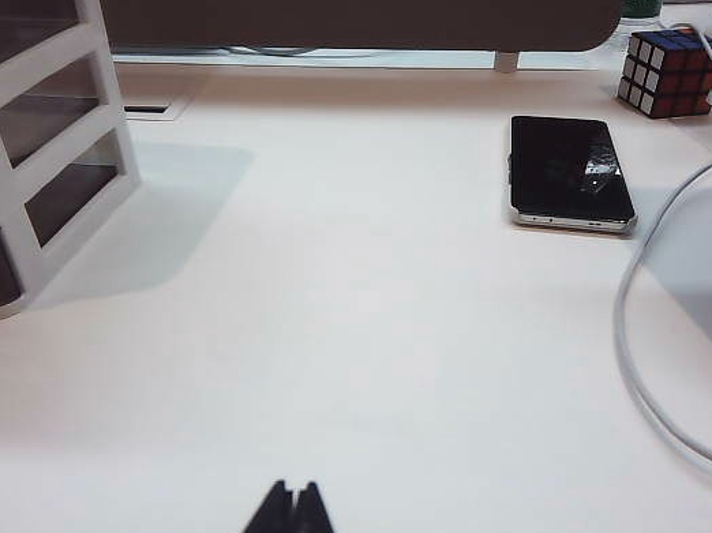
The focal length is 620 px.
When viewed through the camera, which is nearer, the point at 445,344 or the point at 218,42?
the point at 445,344

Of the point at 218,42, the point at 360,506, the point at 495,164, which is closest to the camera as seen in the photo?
the point at 360,506

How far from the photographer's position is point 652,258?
0.379m

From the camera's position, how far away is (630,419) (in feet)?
0.912

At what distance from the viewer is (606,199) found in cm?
41.9

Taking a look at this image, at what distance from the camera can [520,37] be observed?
619 mm

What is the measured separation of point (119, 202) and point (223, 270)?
0.371 ft

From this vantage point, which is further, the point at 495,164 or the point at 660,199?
the point at 495,164

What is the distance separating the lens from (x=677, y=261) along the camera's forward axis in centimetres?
37.6

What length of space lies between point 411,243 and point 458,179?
0.096 meters

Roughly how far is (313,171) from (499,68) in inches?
11.52

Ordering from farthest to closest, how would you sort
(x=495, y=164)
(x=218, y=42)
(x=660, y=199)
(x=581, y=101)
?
(x=218, y=42), (x=581, y=101), (x=495, y=164), (x=660, y=199)

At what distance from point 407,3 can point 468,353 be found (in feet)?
1.368

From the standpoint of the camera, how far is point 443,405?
0.284m

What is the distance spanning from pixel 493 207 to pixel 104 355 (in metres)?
0.265

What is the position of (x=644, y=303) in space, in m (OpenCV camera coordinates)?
(0.159, 0.020, 0.343)

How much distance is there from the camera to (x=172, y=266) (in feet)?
1.229

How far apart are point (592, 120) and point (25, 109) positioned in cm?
42.9

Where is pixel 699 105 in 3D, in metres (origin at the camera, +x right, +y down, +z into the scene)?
(0.302, -0.142, 0.550)

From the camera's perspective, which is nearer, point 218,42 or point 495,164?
point 495,164

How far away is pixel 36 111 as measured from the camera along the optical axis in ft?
1.156

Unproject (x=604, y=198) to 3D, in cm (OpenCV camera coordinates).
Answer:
(16.8, -4.6, 42.1)

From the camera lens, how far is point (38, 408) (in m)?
0.284
